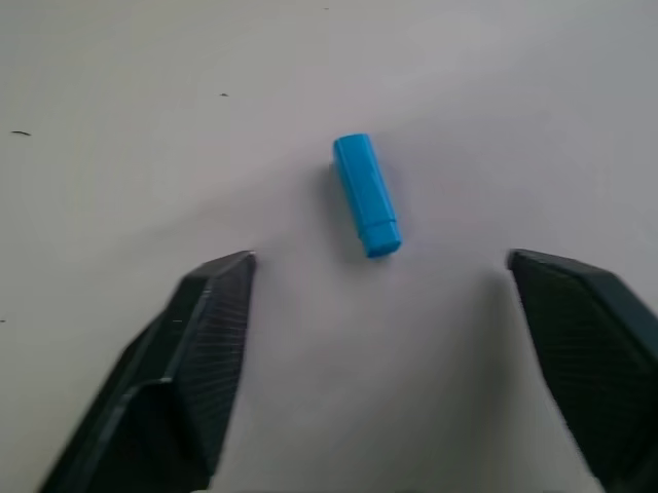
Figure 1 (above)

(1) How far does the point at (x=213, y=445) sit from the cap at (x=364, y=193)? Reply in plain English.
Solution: The Euclidean distance from the cap at (x=364, y=193) to the point at (x=213, y=445) measures 0.068 meters.
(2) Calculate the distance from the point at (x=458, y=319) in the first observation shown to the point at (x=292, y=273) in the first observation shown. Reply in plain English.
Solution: A string stretched from the point at (x=458, y=319) in the first observation shown to the point at (x=292, y=273) in the first observation shown would measure 0.044 meters.
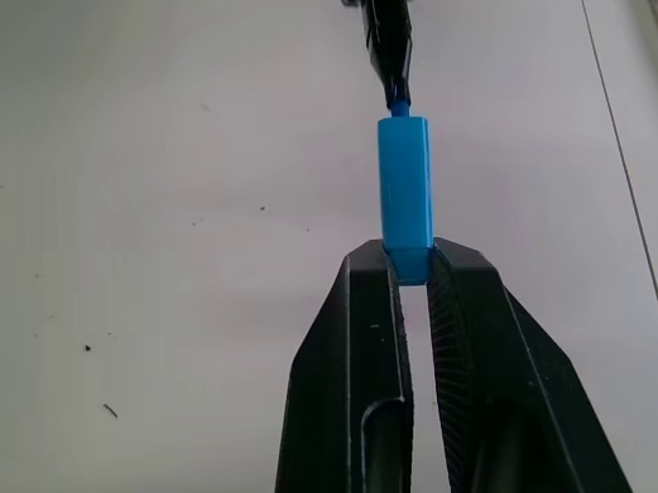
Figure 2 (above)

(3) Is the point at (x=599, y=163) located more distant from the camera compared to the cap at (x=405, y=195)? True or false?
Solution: True
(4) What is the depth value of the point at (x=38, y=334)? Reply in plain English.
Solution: The point at (x=38, y=334) lies at roughly 0.163 meters from the camera.
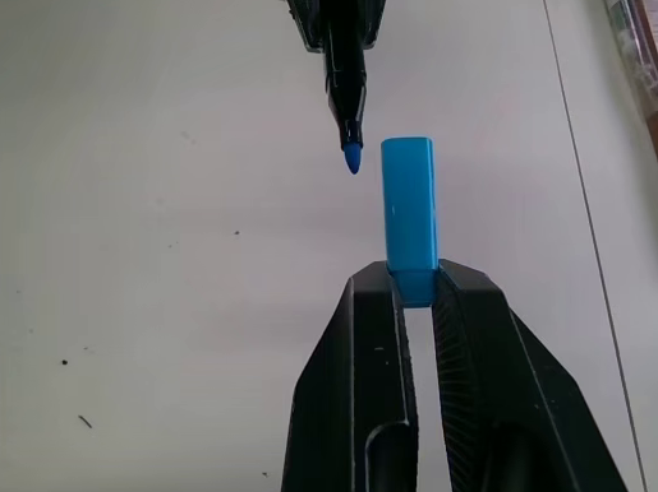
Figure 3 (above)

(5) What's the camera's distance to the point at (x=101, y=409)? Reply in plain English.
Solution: The camera sees the point at (x=101, y=409) at a depth of 0.170 meters.
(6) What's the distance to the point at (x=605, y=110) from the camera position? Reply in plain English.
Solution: The point at (x=605, y=110) appears at a camera distance of 0.289 meters.
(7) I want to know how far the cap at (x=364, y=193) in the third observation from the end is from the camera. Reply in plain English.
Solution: The camera sees the cap at (x=364, y=193) in the third observation from the end at a depth of 0.107 meters.
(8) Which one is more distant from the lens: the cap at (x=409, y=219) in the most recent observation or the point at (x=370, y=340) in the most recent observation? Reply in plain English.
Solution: Comparing the cap at (x=409, y=219) in the most recent observation with the point at (x=370, y=340) in the most recent observation, the object at greater depth is the cap at (x=409, y=219) in the most recent observation.
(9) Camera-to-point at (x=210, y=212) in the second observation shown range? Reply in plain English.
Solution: Seen from the camera, the point at (x=210, y=212) in the second observation shown lies at a depth of 0.189 meters.
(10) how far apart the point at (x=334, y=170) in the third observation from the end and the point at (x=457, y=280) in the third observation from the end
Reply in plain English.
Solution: Straight-line distance, the point at (x=334, y=170) in the third observation from the end to the point at (x=457, y=280) in the third observation from the end: 0.046 meters.
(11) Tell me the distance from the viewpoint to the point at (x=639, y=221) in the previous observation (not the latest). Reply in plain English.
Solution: The point at (x=639, y=221) in the previous observation (not the latest) has a depth from the camera of 0.243 meters.
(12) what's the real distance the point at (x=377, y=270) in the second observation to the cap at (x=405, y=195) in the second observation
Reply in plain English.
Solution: Straight-line distance, the point at (x=377, y=270) in the second observation to the cap at (x=405, y=195) in the second observation: 0.023 meters.
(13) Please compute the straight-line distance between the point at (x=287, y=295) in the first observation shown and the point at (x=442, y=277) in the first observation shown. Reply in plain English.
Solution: Straight-line distance, the point at (x=287, y=295) in the first observation shown to the point at (x=442, y=277) in the first observation shown: 0.040 meters.
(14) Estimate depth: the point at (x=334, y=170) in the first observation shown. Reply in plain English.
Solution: The camera's distance to the point at (x=334, y=170) in the first observation shown comes out to 0.118 meters.
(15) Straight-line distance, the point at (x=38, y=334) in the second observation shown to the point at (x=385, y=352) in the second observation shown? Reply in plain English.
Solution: Taking depth into account, the point at (x=38, y=334) in the second observation shown and the point at (x=385, y=352) in the second observation shown are 0.142 meters apart.
